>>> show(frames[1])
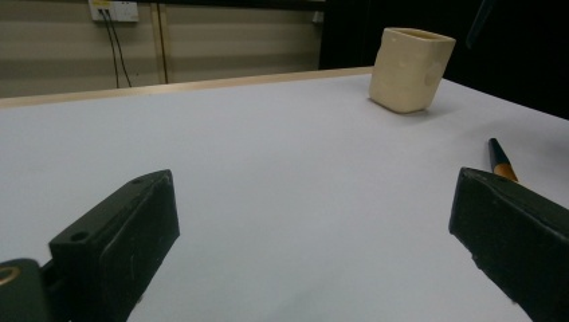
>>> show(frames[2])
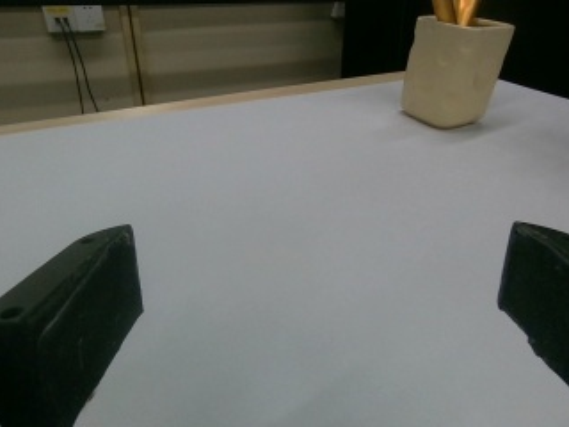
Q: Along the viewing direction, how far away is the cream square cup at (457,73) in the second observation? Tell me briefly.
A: That's 404 mm.
